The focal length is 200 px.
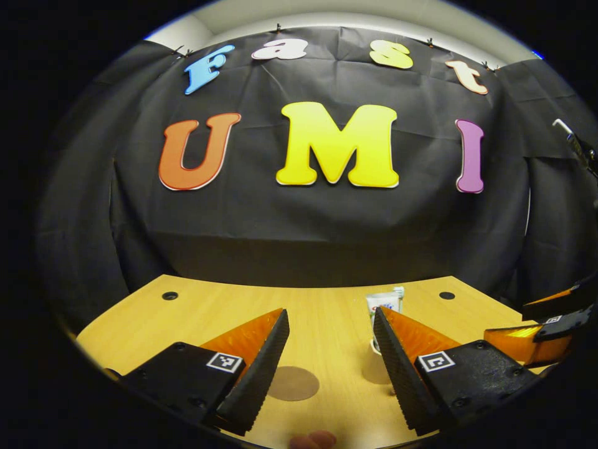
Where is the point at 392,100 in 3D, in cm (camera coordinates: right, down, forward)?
(27.4, -46.7, 47.6)

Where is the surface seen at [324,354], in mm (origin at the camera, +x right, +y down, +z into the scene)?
(32, 254, 274)

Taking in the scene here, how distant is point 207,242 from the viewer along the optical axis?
549 mm

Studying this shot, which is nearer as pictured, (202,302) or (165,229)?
(202,302)

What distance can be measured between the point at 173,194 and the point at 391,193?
26.45 inches

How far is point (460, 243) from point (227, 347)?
2.364 ft

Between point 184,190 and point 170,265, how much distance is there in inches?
10.99

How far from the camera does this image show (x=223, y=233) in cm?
54.4

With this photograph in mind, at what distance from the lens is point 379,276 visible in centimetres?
53.8

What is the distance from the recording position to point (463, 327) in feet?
0.86

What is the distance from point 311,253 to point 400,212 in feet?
0.94

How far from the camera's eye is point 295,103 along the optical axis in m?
0.51

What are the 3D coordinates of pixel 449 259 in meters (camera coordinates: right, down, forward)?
(0.496, 0.132, 0.517)

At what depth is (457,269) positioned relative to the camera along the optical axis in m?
0.52

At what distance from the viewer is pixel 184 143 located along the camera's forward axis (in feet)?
1.78

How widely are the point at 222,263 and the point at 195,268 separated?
0.348 feet

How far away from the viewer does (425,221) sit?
50.7 centimetres

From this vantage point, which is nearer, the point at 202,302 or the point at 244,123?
the point at 202,302

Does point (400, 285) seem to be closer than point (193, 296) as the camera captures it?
No

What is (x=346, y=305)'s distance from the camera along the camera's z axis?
1.439 ft

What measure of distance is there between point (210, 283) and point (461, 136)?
98.7 centimetres
